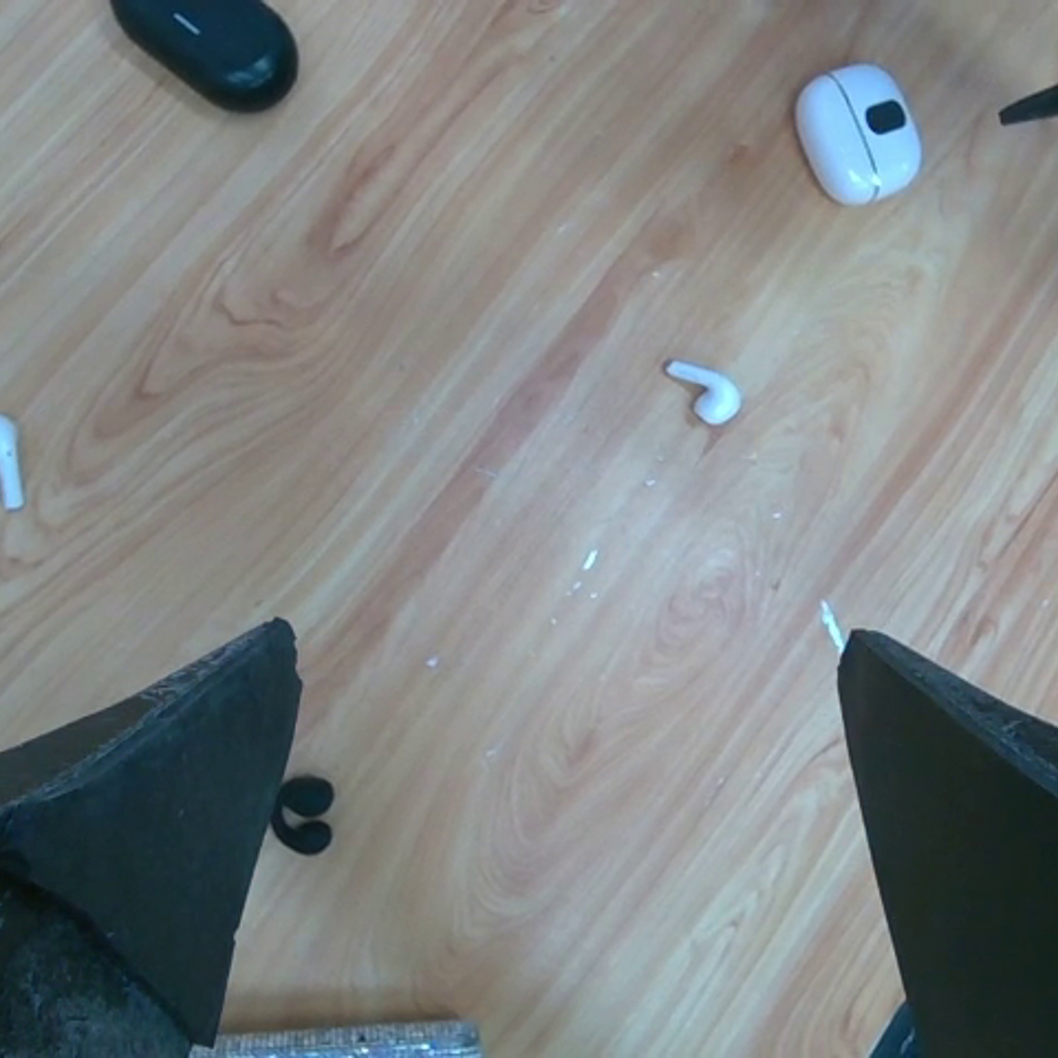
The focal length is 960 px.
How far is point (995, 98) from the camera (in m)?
0.416
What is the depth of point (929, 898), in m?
0.114
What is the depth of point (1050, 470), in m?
0.412
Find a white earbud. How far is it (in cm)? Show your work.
Position in the image: (719, 402)
Endpoints: (677, 360), (733, 416)
Apparent size = √((733 - 677)² + (416 - 360)²) = 79 px
Real size ≈ 3.1 cm
Distance = focal length · real size / apparent size = 960 · 3.1 / 79 = 37.7 cm
